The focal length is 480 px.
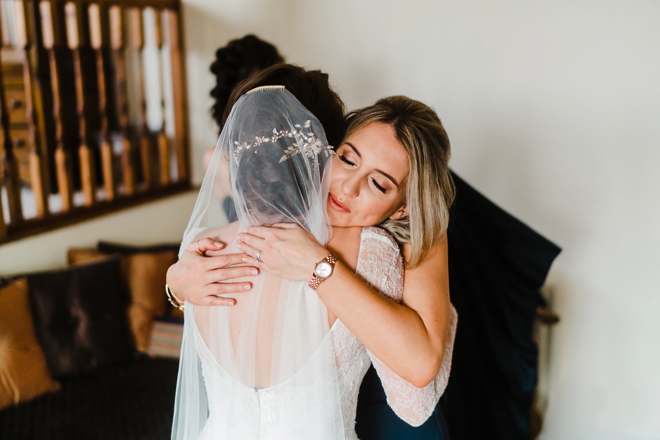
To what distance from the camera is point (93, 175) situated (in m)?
2.54

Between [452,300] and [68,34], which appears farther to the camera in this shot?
[68,34]

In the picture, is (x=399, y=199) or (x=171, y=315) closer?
(x=399, y=199)

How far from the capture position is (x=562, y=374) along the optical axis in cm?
249

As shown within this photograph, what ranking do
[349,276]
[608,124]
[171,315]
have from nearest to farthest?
1. [349,276]
2. [608,124]
3. [171,315]

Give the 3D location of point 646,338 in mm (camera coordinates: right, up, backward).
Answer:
(1498, -561, -2266)

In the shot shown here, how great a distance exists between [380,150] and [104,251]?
198cm

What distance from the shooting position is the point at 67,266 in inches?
93.4

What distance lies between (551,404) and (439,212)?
77.3 inches

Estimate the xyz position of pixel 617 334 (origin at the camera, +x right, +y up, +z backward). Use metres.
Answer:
(1.39, -0.56, -2.32)

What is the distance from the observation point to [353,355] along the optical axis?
1029mm

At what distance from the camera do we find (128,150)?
2746 mm

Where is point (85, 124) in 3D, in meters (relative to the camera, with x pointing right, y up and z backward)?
(-1.29, 0.50, -2.52)

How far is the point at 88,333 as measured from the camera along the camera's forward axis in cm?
222

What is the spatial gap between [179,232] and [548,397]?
236 cm

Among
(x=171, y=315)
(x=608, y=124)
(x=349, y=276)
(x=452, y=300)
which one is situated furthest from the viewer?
(x=171, y=315)

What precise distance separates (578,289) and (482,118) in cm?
97

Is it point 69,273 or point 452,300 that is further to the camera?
point 69,273

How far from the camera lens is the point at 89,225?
253cm

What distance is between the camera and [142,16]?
273 cm

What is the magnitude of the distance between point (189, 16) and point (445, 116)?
173 cm

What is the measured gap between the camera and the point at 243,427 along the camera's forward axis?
103cm

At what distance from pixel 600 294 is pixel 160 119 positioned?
2727 mm
